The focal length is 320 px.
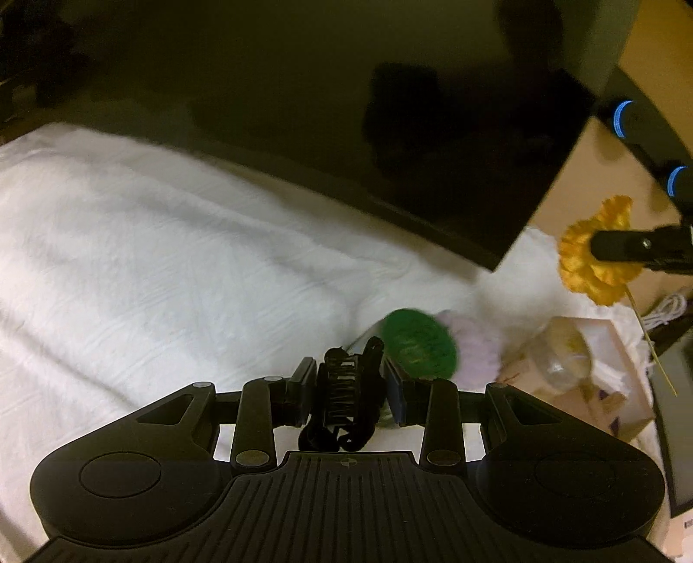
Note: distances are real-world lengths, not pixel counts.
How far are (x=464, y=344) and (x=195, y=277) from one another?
0.253 metres

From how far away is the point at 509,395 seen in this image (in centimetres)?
8.2

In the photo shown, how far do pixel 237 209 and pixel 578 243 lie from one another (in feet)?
0.954

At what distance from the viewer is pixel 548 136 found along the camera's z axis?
0.222 m

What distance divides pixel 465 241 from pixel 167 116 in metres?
0.334

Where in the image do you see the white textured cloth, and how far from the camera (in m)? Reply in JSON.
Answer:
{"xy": [182, 260], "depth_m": 0.250}

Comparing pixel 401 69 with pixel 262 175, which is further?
pixel 262 175

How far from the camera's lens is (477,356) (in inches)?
11.48

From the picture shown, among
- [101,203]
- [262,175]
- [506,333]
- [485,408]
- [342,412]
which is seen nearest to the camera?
[485,408]

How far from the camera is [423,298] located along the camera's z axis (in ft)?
1.219

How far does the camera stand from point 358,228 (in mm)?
360

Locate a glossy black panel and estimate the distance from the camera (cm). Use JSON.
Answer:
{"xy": [390, 130], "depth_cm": 25.1}

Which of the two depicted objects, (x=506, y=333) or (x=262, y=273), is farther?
(x=506, y=333)

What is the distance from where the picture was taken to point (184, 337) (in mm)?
224

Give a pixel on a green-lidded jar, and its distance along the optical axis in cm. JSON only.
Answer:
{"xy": [418, 344], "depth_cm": 23.4}

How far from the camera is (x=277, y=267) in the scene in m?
0.275

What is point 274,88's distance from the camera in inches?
9.36

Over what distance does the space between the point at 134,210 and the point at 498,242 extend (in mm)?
361

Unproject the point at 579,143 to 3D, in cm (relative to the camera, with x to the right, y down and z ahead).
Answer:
(31.7, -19.3, 32.1)

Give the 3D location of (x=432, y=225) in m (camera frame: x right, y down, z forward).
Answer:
(0.086, -0.059, 0.306)
